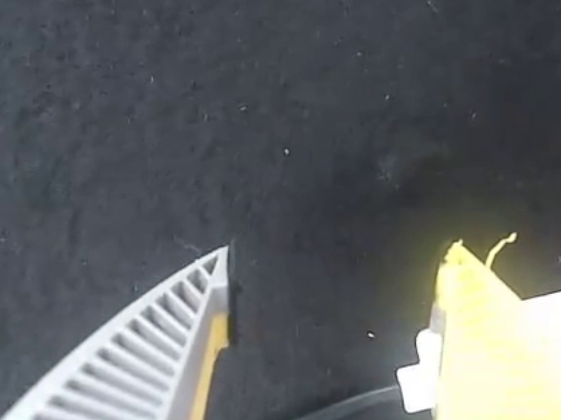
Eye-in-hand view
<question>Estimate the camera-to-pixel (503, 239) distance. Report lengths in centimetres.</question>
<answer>Approx. 17.7 cm</answer>
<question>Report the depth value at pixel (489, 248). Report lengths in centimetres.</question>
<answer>Approx. 17.7 cm</answer>
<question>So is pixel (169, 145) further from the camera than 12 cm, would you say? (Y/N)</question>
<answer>Y</answer>
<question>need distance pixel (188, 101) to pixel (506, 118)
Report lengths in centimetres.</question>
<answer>Approx. 9.3 cm</answer>
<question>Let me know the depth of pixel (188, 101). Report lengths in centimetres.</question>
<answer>Approx. 17.5 cm</answer>
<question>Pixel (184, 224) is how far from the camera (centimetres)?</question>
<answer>Approx. 17.4 cm</answer>
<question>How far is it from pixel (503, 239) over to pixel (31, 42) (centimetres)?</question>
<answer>Approx. 14.7 cm</answer>
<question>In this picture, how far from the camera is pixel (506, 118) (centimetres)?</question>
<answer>Approx. 17.8 cm</answer>
